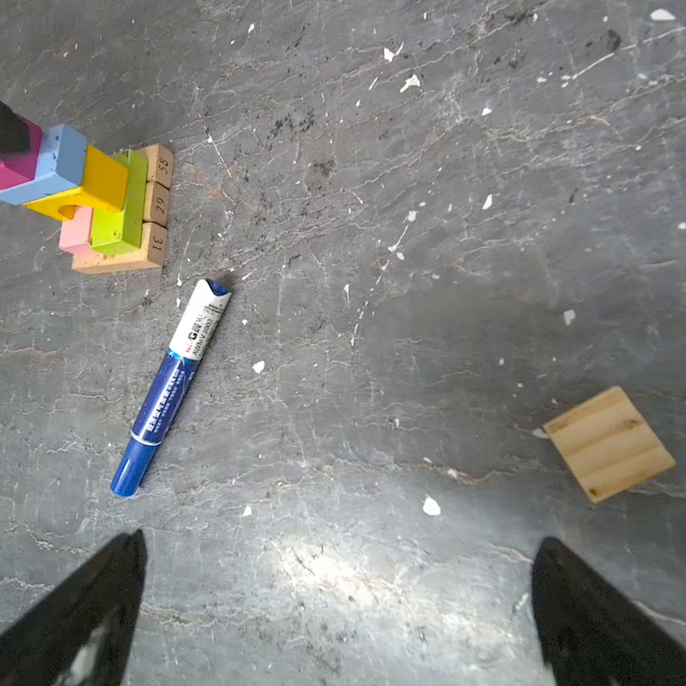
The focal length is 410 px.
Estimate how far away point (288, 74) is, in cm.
26.0
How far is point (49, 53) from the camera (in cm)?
38.7
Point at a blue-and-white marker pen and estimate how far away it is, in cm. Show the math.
Location: (210, 296)
Opposite edges: (118, 494), (216, 283)
Span in the image = sqrt((216 - 118)**2 + (494 - 283)**2) = 233 px
Actual span ~ 12.8 cm
Depth = focal length * actual span / span in the image = 410 * 12.8 / 233 = 22.5 cm
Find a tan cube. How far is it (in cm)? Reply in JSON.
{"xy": [613, 450], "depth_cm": 14.7}
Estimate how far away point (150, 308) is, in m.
0.27
